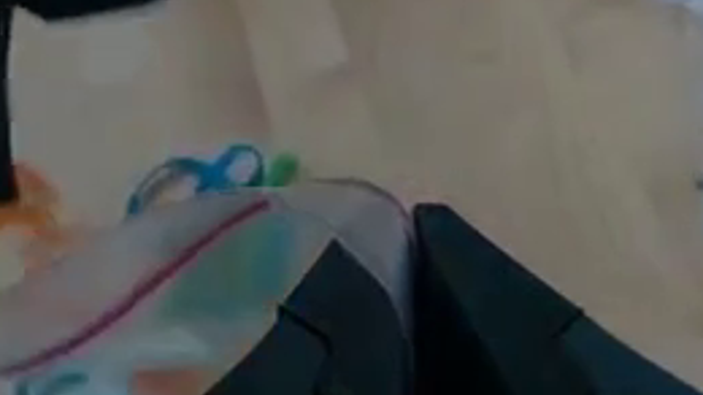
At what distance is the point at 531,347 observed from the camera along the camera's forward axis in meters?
0.070

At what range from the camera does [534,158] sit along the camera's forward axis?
354 millimetres

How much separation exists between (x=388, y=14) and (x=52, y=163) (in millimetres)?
172

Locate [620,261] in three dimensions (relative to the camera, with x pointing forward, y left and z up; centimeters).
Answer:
(32.8, -9.7, -2.2)

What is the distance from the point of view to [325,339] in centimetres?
7.1

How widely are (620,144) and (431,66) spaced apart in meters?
0.087

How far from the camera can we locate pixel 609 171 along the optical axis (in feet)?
1.130

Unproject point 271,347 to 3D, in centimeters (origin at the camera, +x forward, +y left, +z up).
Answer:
(7.1, 0.6, -1.2)

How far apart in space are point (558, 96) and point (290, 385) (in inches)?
12.48

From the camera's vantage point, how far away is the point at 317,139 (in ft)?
1.251

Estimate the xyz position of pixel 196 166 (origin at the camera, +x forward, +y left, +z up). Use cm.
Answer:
(38.9, 6.9, 1.4)

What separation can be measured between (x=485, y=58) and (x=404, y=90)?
3.8 cm

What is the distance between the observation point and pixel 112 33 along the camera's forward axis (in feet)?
1.433

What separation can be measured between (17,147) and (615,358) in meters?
0.395

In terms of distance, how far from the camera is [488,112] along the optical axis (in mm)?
368

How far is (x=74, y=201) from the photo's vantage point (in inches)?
15.58

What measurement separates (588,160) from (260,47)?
159mm

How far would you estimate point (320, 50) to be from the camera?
402 millimetres
